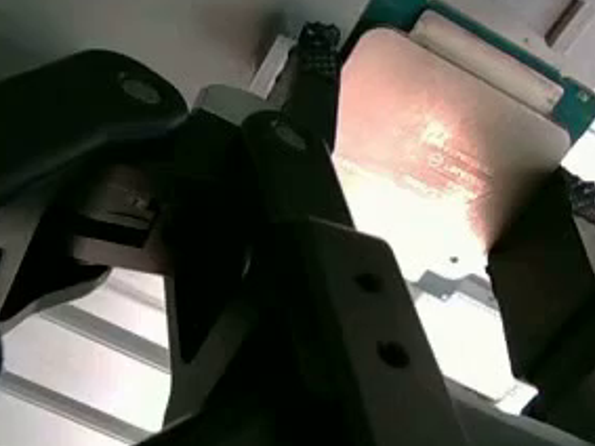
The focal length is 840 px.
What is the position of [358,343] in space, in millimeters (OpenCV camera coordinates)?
(6, 11, 77)

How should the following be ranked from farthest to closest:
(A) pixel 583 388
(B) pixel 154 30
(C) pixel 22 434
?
(C) pixel 22 434 → (B) pixel 154 30 → (A) pixel 583 388

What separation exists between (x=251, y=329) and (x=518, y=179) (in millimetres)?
73

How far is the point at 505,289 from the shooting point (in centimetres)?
14.5

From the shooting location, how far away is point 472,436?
8.3 centimetres

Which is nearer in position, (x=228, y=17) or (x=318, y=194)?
(x=318, y=194)

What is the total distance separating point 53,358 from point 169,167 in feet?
0.65

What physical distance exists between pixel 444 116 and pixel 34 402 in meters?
0.21

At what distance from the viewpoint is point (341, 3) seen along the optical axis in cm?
19.8

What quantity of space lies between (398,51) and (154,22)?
0.09 metres

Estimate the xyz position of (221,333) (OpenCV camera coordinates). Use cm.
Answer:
(-0.8, 1.2, 9.6)

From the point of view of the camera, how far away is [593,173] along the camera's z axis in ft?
0.74

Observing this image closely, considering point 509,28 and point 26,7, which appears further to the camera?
point 26,7

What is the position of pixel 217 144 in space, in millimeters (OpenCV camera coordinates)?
(-10, -10, 111)

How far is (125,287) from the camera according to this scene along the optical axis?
0.874 ft

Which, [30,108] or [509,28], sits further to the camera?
[509,28]

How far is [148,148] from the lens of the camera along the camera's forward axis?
0.344 ft

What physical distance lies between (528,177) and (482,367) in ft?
0.45

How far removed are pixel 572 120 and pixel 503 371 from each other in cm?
14.7

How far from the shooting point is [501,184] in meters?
0.14

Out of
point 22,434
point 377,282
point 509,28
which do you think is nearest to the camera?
point 377,282

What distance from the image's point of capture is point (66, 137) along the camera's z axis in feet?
0.31

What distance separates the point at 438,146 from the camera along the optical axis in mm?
142
